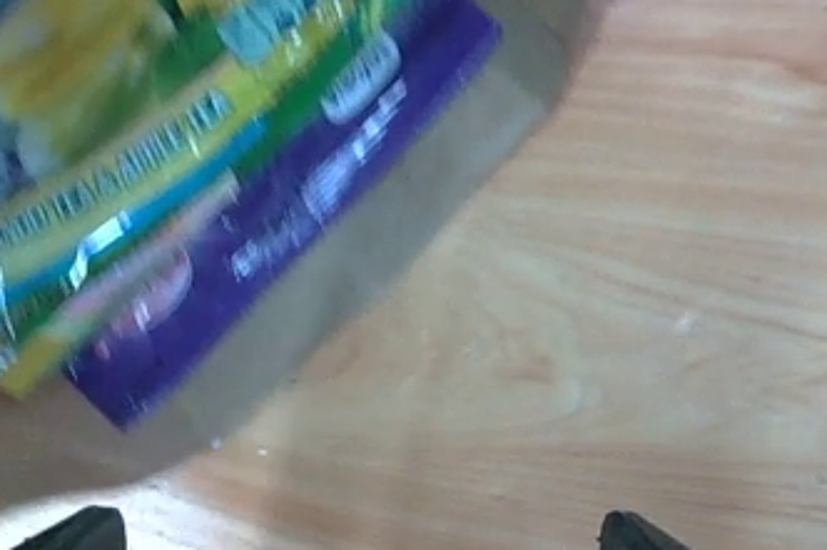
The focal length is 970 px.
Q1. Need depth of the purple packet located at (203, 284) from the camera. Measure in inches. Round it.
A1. approximately 9 in

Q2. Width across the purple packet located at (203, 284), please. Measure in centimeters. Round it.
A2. approximately 2 cm

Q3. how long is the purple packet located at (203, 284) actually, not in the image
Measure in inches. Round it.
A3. approximately 5 in

